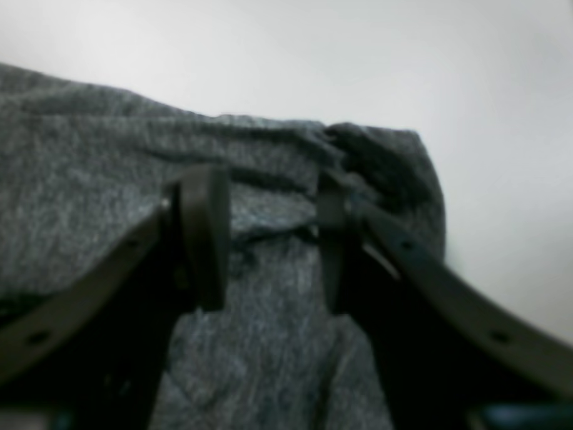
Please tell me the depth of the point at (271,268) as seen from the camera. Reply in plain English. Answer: Depth: 14.2 centimetres.
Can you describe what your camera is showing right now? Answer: A rumpled, dark grey heathered piece of fabric lies on a plain pale surface, with the two dark, blurry fingers of my gripper in front of it.
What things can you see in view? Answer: I see a dark grey piece of fabric, a pale surface and my two gripper fingers.
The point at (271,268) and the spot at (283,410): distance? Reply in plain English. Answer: Estimated: 5.9 centimetres.
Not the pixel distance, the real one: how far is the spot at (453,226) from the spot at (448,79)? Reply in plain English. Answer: The distance is about 7.9 centimetres.
